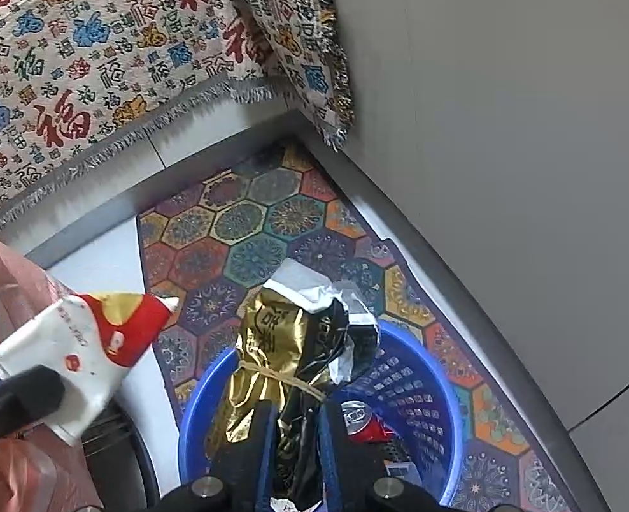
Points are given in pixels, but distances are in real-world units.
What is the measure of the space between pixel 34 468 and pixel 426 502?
36.5 centimetres

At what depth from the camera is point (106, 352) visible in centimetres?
13.3

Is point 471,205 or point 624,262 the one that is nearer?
point 624,262

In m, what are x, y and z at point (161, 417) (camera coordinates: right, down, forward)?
(-0.259, 0.268, 0.583)

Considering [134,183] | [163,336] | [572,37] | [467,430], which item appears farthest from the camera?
[134,183]

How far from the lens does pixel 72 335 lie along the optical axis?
0.410 ft

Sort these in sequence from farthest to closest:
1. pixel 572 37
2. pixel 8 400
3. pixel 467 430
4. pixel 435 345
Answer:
pixel 435 345 > pixel 467 430 > pixel 572 37 > pixel 8 400

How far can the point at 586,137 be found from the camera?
22.5 cm

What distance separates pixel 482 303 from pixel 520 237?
6.06 inches

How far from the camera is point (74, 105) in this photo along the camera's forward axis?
2.131 feet

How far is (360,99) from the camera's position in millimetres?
570

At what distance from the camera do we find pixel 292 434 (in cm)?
11.3

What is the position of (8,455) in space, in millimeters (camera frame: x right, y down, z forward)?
(-274, 168, 235)

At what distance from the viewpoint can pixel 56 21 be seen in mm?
519

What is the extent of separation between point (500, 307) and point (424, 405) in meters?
0.176

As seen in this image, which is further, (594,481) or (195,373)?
(195,373)

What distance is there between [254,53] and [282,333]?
720 mm

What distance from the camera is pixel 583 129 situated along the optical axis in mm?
225

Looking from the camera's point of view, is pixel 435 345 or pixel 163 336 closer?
pixel 435 345

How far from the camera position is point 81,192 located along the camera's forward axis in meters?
0.808

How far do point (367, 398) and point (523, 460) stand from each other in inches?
9.91

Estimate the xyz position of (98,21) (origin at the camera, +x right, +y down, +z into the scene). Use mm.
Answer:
(-394, -461, 563)

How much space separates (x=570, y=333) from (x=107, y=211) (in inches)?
38.45
